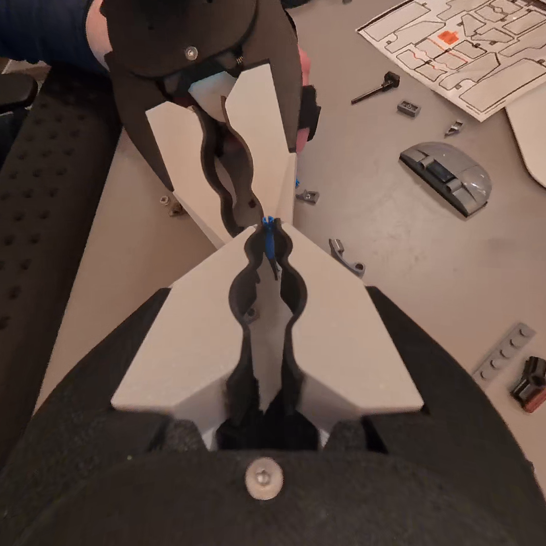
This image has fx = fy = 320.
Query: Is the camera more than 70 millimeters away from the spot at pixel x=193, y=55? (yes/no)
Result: Yes.
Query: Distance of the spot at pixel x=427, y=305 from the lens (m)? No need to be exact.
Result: 0.19 meters.
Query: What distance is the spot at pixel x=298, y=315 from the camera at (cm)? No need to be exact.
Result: 9 centimeters.
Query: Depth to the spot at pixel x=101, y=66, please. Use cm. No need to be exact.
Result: 28 centimeters.
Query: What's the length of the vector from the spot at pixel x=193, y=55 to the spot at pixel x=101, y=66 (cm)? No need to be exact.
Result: 20 centimeters.
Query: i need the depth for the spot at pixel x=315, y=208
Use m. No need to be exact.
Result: 0.23 meters.
